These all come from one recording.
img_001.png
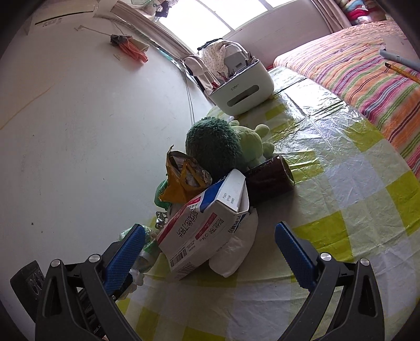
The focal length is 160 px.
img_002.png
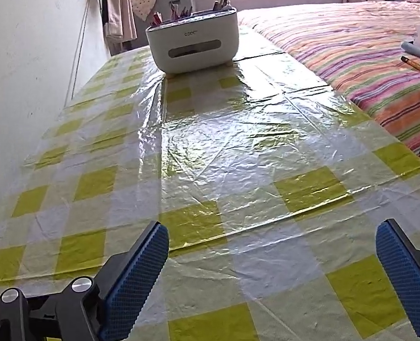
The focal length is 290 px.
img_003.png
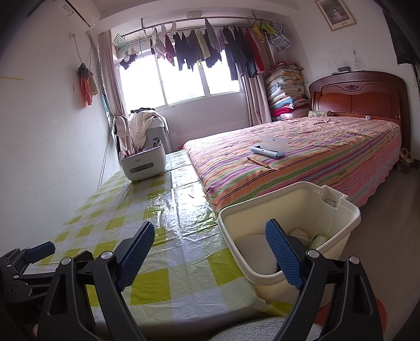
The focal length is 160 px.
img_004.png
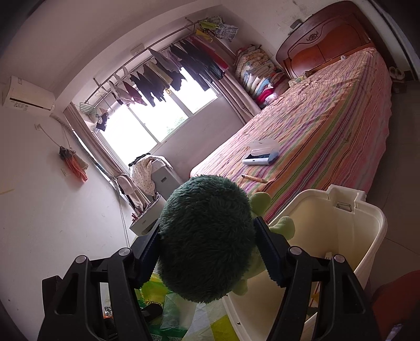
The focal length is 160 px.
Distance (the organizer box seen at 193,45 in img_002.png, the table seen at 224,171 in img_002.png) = 36.9 cm
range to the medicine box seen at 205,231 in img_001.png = 14.3 cm
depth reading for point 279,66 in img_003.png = 209.2 cm
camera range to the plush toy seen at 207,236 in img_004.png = 8.8 cm
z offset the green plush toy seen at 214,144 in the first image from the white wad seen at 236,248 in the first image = 2.8 cm
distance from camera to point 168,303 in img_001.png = 16.7 cm
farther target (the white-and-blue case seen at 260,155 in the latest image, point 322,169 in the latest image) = the white-and-blue case seen at 260,155 in the latest image
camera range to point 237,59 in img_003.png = 205.7 cm
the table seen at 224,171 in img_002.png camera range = 30.1 cm
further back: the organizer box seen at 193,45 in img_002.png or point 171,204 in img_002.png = the organizer box seen at 193,45 in img_002.png
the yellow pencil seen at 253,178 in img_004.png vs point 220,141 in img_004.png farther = point 220,141 in img_004.png
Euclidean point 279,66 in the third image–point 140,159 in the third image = 277.6 cm
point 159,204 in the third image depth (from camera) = 40.1 cm
